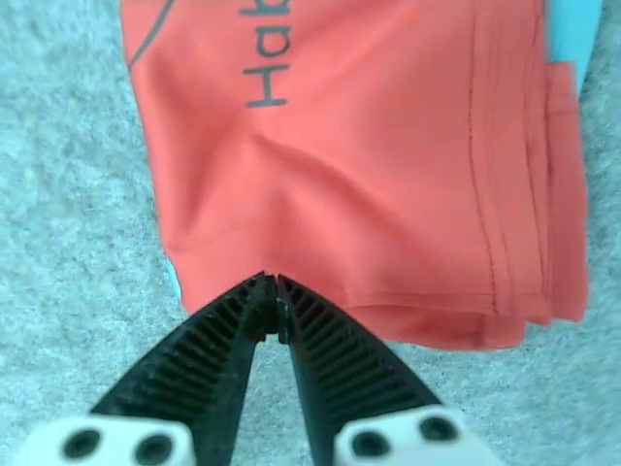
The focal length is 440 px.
Who's farther from the camera here, point 124,181 or point 432,261? point 124,181
Please tell me the depth of the red shirt at 359,165 as seen from the camera. No need to be exact. 0.17 m
Point 413,446 or point 303,30: which one is farther away from the camera? point 303,30
0.094 m — is point 305,154 closer than that to the camera? Yes or no? no
